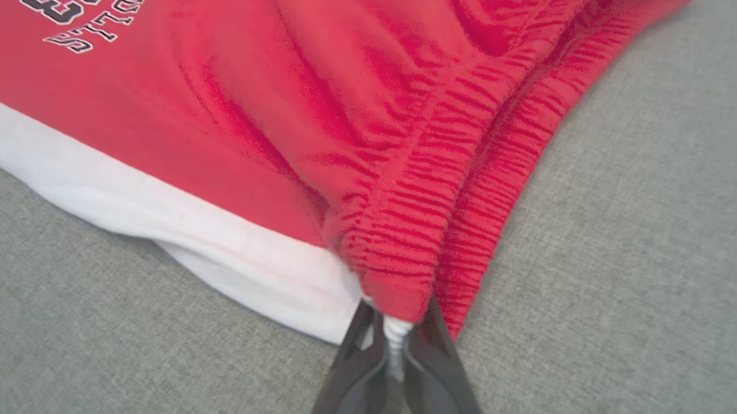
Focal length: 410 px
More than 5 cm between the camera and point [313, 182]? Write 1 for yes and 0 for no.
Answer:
1
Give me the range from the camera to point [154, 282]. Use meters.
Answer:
approximately 0.125 m
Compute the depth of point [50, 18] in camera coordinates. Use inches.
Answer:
approximately 7.9 in
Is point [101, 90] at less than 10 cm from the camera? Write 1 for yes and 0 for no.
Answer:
0
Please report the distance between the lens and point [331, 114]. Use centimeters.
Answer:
approximately 13.0 cm
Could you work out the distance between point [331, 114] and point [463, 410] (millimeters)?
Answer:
approximately 95 mm
